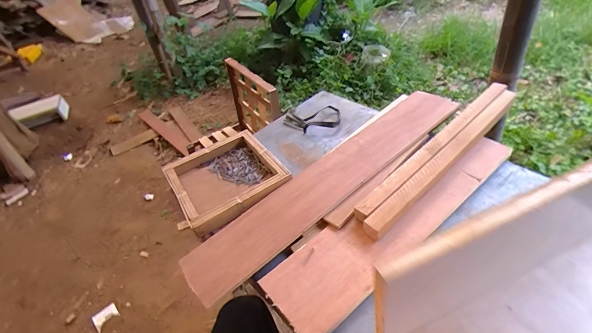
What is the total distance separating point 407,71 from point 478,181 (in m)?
1.85

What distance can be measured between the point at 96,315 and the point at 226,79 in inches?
69.71

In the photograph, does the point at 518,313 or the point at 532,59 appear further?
the point at 532,59

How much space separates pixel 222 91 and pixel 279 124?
1.75m

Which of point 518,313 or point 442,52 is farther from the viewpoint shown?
point 442,52

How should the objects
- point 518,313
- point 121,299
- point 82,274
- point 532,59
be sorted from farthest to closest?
point 532,59, point 82,274, point 121,299, point 518,313

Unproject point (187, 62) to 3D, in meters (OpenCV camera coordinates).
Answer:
(-0.894, -0.860, 2.707)

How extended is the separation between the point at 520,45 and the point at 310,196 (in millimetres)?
897

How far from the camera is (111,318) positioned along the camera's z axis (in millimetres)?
1259

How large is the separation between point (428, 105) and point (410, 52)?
1911 millimetres

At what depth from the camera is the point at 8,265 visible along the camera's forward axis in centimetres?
158.8

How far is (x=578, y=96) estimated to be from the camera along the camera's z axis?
6.223 ft

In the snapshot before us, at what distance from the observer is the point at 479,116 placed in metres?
0.72

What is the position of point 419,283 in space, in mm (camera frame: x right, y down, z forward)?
(178, 169, 472)

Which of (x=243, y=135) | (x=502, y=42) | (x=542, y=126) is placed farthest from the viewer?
(x=542, y=126)

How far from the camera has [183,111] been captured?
260.0 cm

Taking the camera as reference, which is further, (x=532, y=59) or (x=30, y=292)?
(x=532, y=59)

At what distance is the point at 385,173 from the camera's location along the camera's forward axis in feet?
2.17

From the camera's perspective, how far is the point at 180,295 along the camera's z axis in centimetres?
128.1

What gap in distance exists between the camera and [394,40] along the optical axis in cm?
260.0

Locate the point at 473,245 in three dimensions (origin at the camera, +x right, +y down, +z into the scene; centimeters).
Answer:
(27.1, 12.1, 50.0)

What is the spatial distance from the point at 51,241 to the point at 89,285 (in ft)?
1.35

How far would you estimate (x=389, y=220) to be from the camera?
1.837 ft
